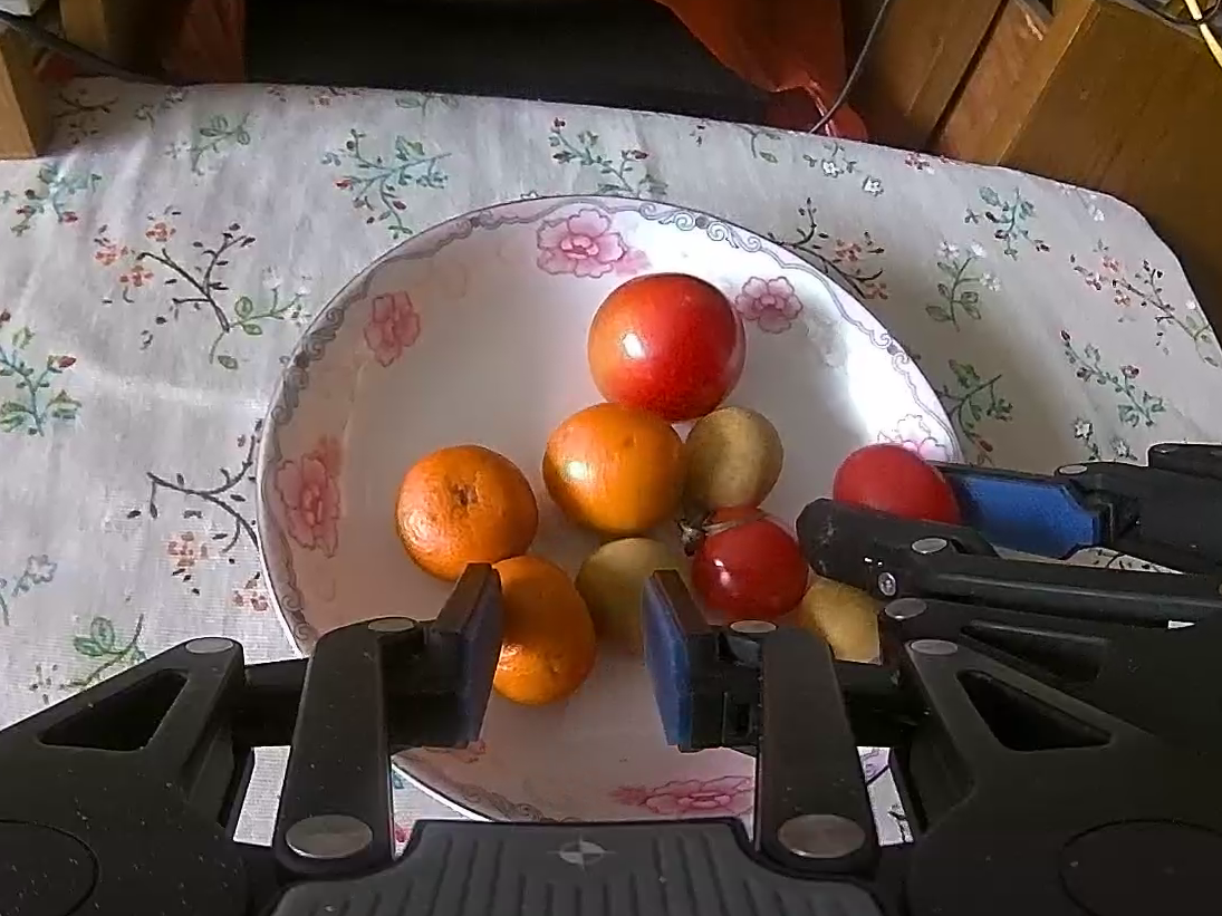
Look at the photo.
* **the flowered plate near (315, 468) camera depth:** 199 mm
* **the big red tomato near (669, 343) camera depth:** 216 mm
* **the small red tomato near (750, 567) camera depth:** 198 mm
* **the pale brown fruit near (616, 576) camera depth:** 192 mm
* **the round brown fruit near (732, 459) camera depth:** 213 mm
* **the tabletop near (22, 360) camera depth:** 223 mm
